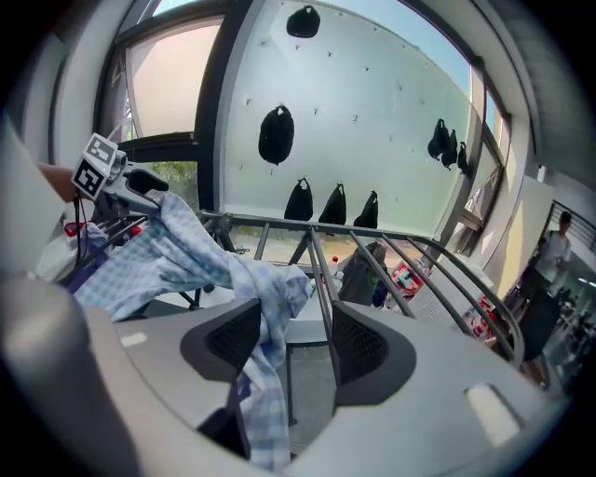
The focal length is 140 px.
the point at [223, 121] camera distance (inches): 17.9
depth to the point at [364, 188] (inches): 27.4
measured depth of the point at [381, 123] (inches): 20.9
lens-to-point at [376, 120] distance (inches): 20.7
the point at [268, 158] camera distance (inches): 23.1
the point at [375, 148] observed depth (inches): 23.4
